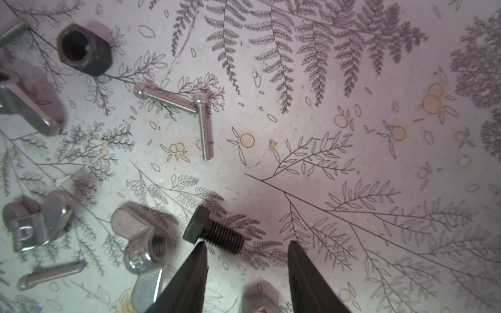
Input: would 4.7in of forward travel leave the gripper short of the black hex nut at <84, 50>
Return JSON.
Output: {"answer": false}
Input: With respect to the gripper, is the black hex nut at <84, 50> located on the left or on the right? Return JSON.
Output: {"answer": "left"}
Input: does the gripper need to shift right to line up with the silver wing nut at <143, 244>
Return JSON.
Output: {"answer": false}
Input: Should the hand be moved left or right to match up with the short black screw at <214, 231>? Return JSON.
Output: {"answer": "left"}
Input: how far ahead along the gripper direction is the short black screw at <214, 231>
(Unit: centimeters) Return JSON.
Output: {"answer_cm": 0.6}
